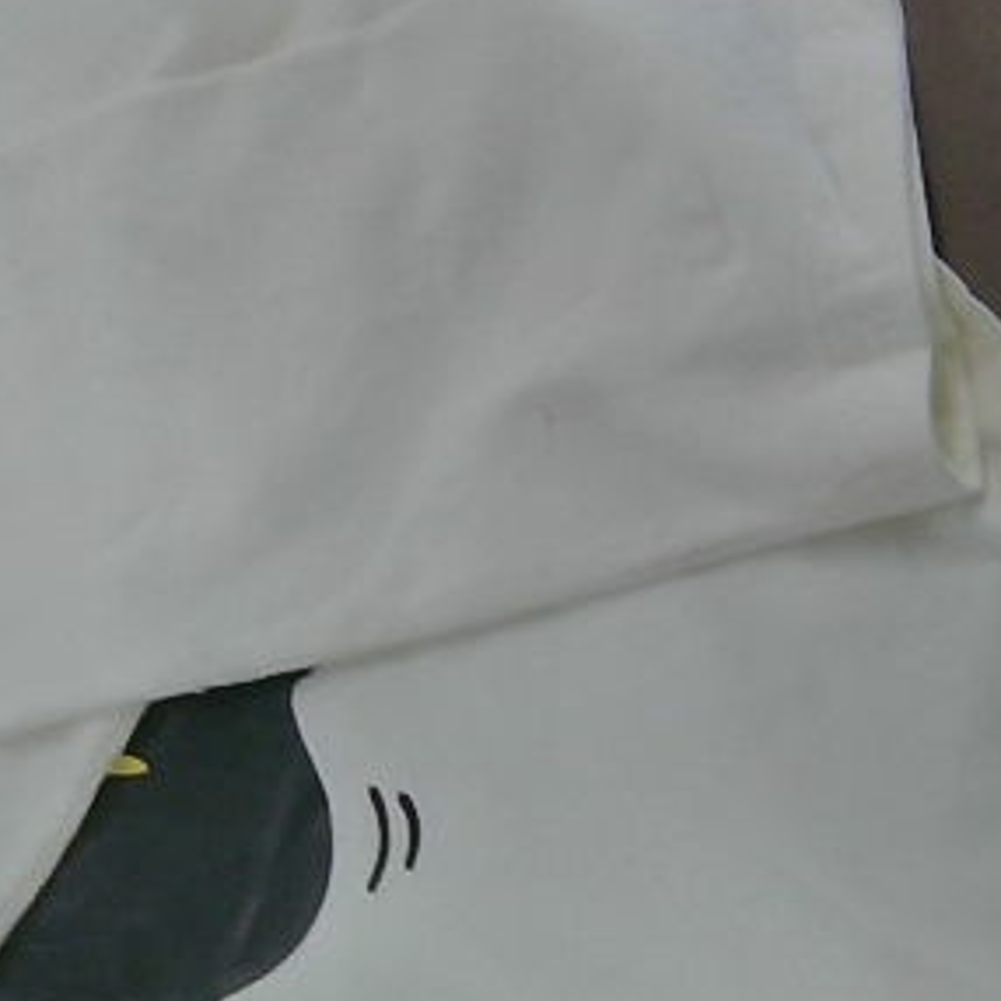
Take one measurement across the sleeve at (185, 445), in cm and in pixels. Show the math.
Physical size ≈ 13.3 cm
Opposite edges: (98, 105), (244, 674)
Apparent size = √((244 - 98)² + (674 - 105)²) = 587 px
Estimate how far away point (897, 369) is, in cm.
29.5
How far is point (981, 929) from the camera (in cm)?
29.1
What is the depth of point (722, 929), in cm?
30.9
